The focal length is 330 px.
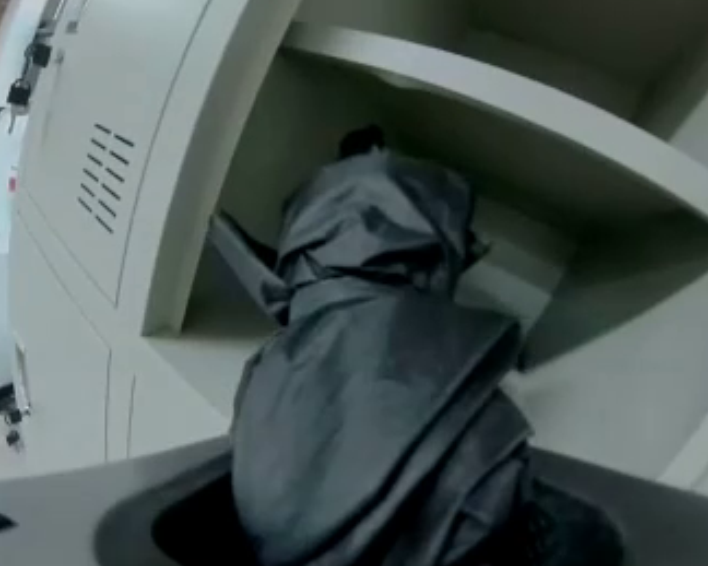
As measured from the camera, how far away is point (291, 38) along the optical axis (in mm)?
172

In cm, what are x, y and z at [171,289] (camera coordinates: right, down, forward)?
(-10.7, 0.5, 18.1)

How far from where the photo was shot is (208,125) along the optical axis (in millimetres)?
148

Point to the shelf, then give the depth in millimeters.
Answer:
(536, 123), 130 millimeters

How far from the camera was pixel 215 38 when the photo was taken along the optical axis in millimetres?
133

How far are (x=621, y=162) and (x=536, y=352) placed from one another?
1.058 ft

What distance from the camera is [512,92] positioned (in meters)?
0.13

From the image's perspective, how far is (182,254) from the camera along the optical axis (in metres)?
0.17

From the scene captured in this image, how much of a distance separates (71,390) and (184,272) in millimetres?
197

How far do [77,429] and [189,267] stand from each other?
0.24 meters

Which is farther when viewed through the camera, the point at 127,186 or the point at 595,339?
the point at 595,339

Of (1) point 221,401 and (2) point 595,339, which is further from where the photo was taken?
(2) point 595,339

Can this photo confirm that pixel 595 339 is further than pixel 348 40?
Yes

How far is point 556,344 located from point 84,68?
1.694 feet

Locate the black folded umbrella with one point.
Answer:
(374, 405)

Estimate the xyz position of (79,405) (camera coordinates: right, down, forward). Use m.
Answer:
(-0.242, 0.110, 0.237)

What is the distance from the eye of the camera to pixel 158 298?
177 mm

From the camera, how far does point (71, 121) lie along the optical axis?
0.20 meters

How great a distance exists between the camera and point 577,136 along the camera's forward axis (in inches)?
4.85
